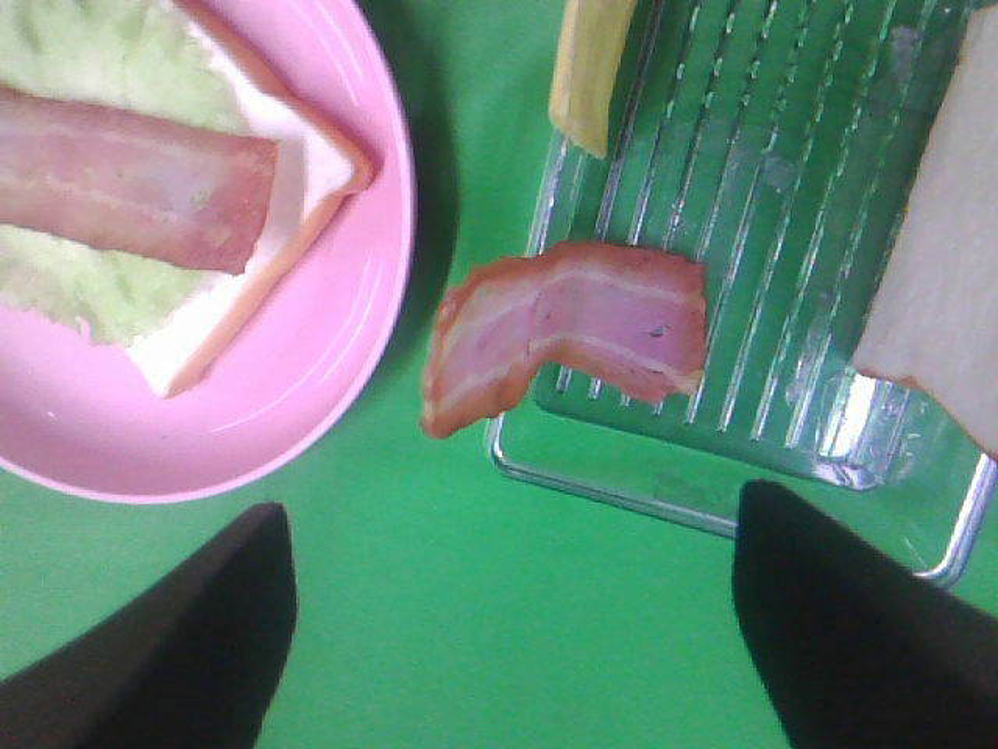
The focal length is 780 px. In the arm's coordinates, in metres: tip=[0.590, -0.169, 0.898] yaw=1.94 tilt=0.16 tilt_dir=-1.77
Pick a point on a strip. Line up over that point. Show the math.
Strip: pixel (105, 178)
Where the gripper would land: (541, 353)
Error right in the picture ≈ -0.141 m
Error up in the picture ≈ 0.045 m
Picture right, in the arm's axes = (cos(yaw), sin(yaw)) = (cos(1.94), sin(1.94)) = (-0.361, 0.933)
Picture up, in the arm's axes = (-sin(yaw), cos(yaw)) = (-0.933, -0.361)
Move = error right × picture right + error up × picture up = -0.141 × (-0.361, 0.933) + 0.045 × (-0.933, -0.361) = (0.009, -0.148) m
New position = tip + move = (0.590, -0.169) + (0.009, -0.148) = (0.599, -0.317) m
Length of the move = √(0.009² + (-0.148)²) = 0.148 m
Lined up already (within 0.02 m)? 0.148 ≥ 0.02, so no
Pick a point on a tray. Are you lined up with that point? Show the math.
Tray: pixel (774, 117)
Where the gripper would land: (541, 353)
Error right in the picture ≈ 0.068 m
Error up in the picture ≈ 0.066 m
Picture right, in the arm's axes = (cos(yaw), sin(yaw)) = (cos(1.94), sin(1.94)) = (-0.361, 0.933)
Picture up, in the arm's axes = (-sin(yaw), cos(yaw)) = (-0.933, -0.361)
Move = error right × picture right + error up × picture up = 0.068 × (-0.361, 0.933) + 0.066 × (-0.933, -0.361) = (-0.086, 0.040) m
New position = tip + move = (0.590, -0.169) + (-0.086, 0.040) = (0.504, -0.129) m
Length of the move = √((-0.086)² + 0.040²) = 0.095 m
Lined up (within 0.02 m)? 0.095 ≥ 0.02, so no
